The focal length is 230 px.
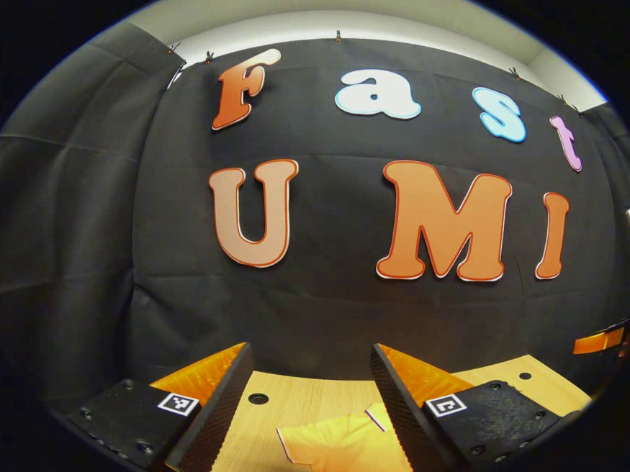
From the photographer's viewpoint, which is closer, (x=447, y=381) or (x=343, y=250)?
(x=447, y=381)

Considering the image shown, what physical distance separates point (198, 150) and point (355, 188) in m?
0.53

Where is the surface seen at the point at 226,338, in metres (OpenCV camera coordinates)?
(-0.303, 0.391, 0.668)

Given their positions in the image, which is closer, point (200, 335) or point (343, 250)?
point (343, 250)

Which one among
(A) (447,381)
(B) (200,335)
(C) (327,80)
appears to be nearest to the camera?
(A) (447,381)

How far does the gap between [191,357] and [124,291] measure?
1.181 feet

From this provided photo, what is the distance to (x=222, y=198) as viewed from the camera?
651 millimetres

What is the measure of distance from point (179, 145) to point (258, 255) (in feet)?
1.64

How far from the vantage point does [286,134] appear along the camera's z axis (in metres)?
0.58

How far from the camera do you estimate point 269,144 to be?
0.59 meters

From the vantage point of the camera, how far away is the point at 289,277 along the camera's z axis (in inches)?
23.68

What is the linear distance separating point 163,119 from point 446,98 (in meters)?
0.88

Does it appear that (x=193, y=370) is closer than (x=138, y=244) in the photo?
Yes

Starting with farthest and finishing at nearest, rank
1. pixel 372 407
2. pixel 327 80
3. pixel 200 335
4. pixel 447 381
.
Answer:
pixel 200 335, pixel 327 80, pixel 372 407, pixel 447 381

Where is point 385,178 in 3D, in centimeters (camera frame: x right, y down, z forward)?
(17.0, -15.9, 52.6)

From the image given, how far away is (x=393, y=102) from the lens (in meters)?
0.50

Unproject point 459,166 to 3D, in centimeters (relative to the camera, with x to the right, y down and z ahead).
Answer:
(35.4, -20.2, 46.7)

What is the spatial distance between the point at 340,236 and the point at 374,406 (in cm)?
54.6

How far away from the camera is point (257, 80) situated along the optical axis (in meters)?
0.58

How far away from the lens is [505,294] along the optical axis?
1.510 ft

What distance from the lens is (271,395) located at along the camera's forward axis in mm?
511

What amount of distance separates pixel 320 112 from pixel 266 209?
0.34 m

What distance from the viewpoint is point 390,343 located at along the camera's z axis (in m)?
0.57
